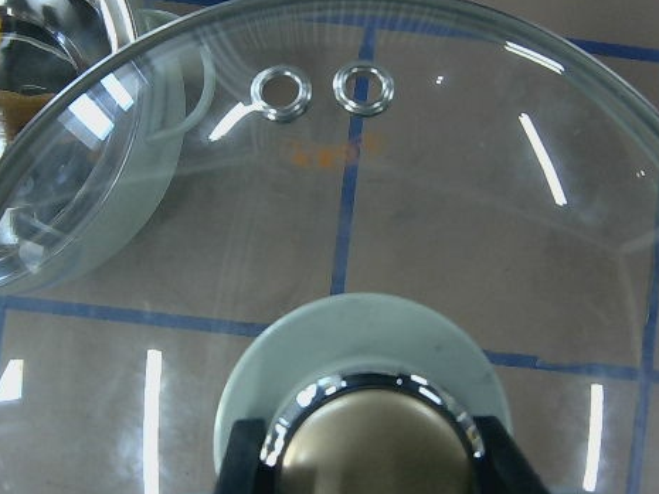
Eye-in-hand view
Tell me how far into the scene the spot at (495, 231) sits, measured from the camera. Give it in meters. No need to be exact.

0.46 meters

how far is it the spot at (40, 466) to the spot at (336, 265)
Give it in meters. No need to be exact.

0.20 meters

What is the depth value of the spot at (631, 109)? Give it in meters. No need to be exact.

0.19 meters

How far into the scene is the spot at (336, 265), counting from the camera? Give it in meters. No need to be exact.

0.38 meters

